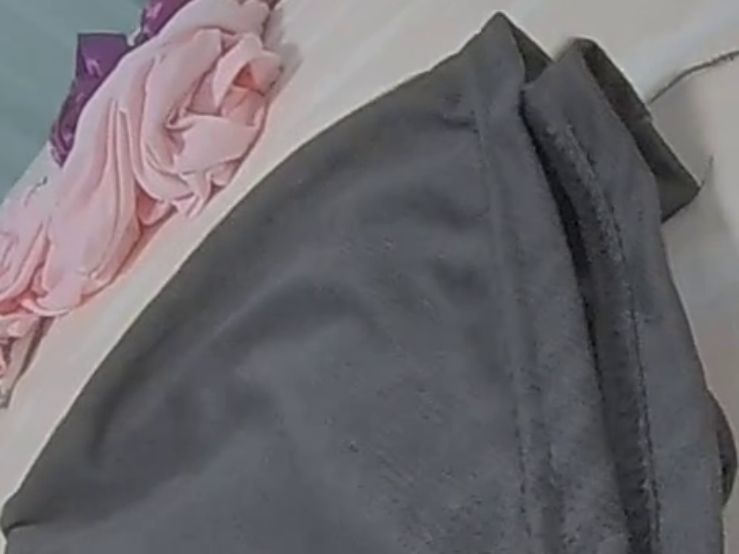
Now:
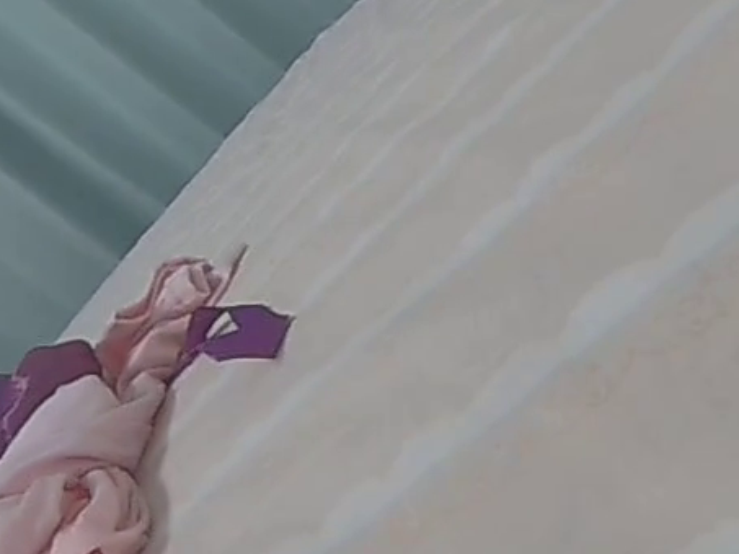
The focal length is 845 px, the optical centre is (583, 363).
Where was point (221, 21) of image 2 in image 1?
out of view
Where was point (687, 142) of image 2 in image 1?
out of view
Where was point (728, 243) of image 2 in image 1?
out of view
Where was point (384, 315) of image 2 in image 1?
out of view
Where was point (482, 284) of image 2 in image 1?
out of view
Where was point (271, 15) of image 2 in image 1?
out of view
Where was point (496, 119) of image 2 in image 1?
out of view
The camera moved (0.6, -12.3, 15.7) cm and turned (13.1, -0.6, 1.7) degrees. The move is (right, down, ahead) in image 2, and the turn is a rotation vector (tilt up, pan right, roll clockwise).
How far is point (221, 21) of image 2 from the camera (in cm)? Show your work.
Same point in image 1: out of view, so can't triangulate
Estimated depth ≈ 132.7 cm
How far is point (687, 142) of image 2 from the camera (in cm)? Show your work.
Same point in image 1: out of view, so can't triangulate
Estimated depth ≈ 19.6 cm
